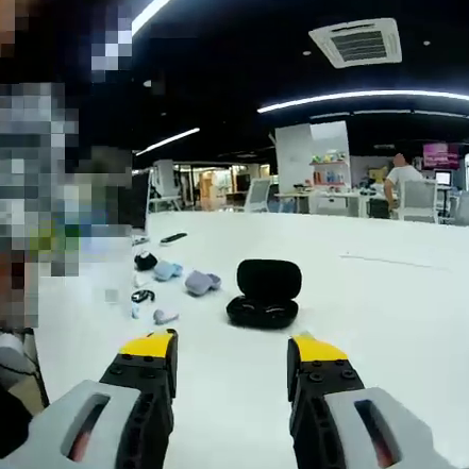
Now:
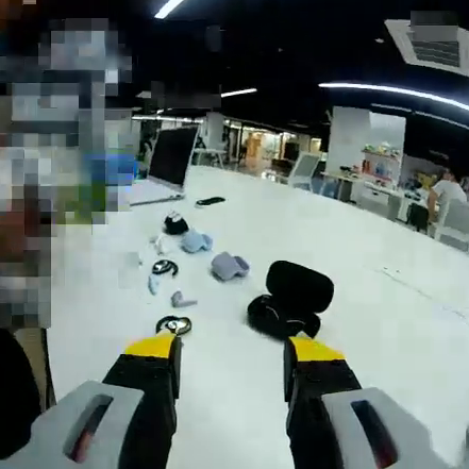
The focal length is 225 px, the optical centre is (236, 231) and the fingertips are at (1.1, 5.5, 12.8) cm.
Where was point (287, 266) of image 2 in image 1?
[252, 263]
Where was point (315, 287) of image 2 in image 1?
[282, 274]
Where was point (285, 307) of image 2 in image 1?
[260, 299]
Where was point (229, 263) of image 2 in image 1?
[201, 280]
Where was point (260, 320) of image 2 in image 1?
[240, 316]
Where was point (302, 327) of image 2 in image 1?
[281, 312]
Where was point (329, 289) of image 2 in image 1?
[296, 273]
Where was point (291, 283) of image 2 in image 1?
[260, 276]
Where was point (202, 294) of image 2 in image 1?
[181, 309]
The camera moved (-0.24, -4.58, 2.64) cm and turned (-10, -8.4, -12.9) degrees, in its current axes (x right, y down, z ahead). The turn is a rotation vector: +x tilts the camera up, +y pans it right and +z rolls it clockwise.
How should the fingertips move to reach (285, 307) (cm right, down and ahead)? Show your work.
Match in image 1: (260, 299)
Lens distortion: small
Corrected for the turn = (260, 299) rotated by (10, 8.4, 12.9) degrees = (281, 266)
Shift in y = 266 - 307 = -41 px
Pixels from centre = 266 - 231 = 35 px
Depth = (focal length × move down - pixels from centre × move ahead) / shift = (225 × (-4.58) - 35 × 2.64) / (-41) = (-1030.5 - 92.4) / (-41) = -1122.9 / (-41) = 27.4 cm
Right of the camera ≈ 6.3 cm
Down from the camera ≈ 9.8 cm
Offset = (right, down, depth) - fingertips = (6.3, 9.8, 27.4) - (1.1, 5.5, 12.8) = (5.2, 4.3, 14.6) cm
Between the fingers? no
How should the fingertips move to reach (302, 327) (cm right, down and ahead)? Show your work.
Match in image 1: (281, 312)
Lens distortion: too large to triangulate
Depth by eye ≈ 24.3 cm
Right of the camera ≈ 7.9 cm
Down from the camera ≈ 11.4 cm
Offset = (right, down, depth) - fingertips = (7.9, 11.4, 24.3) - (1.1, 5.5, 12.8) = (6.8, 5.9, 11.5) cm
Between the fingers? no
